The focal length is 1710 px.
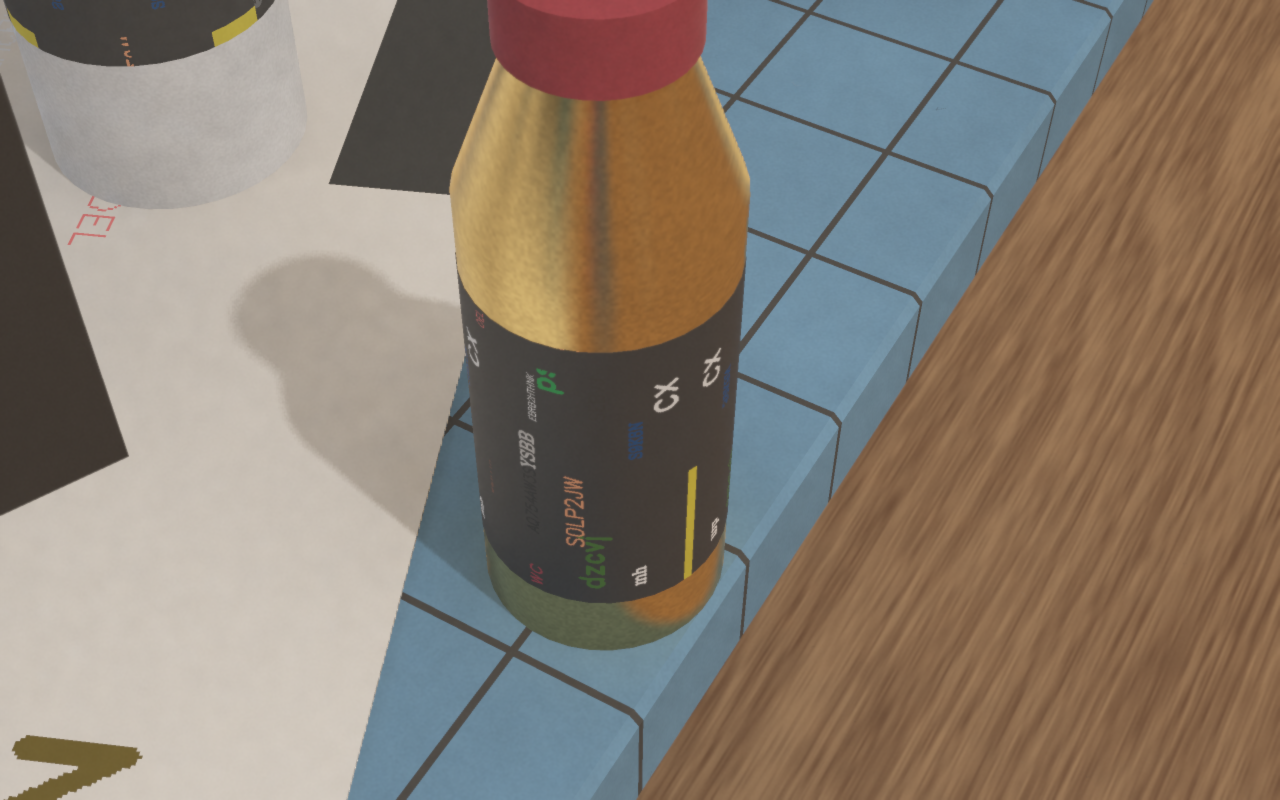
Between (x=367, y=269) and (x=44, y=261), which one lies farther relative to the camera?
(x=367, y=269)

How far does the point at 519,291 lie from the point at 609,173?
0.024 meters

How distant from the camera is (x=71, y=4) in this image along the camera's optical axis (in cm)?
34.8

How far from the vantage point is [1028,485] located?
4.256ft

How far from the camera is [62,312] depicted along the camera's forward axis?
0.533 ft

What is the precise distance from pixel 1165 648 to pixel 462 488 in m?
0.967

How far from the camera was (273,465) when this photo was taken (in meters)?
0.338

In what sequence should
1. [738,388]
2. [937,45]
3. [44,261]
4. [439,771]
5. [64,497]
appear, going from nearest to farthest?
[44,261], [439,771], [64,497], [738,388], [937,45]

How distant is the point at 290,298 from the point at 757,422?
0.345 feet

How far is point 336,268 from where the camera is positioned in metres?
0.376

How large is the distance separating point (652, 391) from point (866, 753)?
3.037ft

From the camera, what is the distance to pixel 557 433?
0.267 meters

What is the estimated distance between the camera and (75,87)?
0.365m

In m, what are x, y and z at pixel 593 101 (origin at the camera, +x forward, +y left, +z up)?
(0.229, 0.006, 0.040)

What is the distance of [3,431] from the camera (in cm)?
16.7

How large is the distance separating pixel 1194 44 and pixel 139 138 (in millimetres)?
1479

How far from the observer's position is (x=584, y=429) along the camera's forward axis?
0.869 feet

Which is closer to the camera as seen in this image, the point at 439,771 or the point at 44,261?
the point at 44,261

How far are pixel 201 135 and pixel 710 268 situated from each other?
171mm

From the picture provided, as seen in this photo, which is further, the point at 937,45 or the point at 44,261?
the point at 937,45

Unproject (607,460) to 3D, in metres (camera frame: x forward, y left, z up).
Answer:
(0.270, 0.005, -0.010)

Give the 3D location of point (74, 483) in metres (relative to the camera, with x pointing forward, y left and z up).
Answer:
(0.335, 0.111, -0.016)

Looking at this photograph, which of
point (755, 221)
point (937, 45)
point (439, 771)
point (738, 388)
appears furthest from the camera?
point (937, 45)
